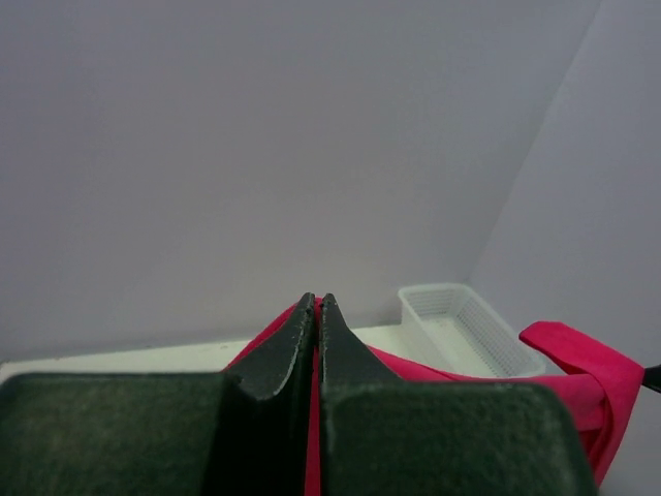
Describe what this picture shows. A dark gripper is holding bright pinkish-red cloth, with another dark tip holding the cloth at the right, and a white basket sits on a pale surface behind it against plain grey walls.
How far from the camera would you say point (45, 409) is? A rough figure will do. 3 cm
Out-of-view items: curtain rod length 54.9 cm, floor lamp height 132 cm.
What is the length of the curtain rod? The curtain rod is listed as 54.9 cm long.
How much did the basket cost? I can't tell the basket's price from the photo.
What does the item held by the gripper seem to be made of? It seems to be made of soft fabric.
